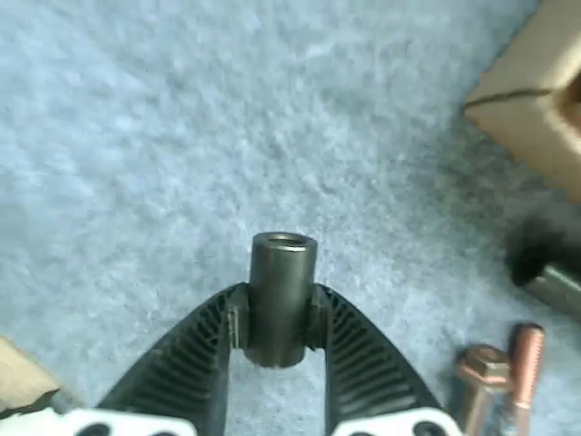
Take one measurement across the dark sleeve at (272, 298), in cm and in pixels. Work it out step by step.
True size ~ 1.7 cm
Edge pixels: (249, 297), (310, 302)
Size in the image = sqrt((310 - 249)**2 + (302 - 297)**2) = 61 px
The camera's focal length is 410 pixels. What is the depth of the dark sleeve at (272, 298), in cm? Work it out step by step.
Depth = focal length * true size / size in the image = 410 * 1.7 / 61 = 11.4 cm
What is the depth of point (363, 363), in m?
0.091
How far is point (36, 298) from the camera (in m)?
0.160
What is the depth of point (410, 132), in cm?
13.9
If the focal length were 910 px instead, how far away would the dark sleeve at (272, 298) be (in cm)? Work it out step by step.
Depth = focal length * true size / size in the image = 910 * 1.7 / 61 = 25.4 cm
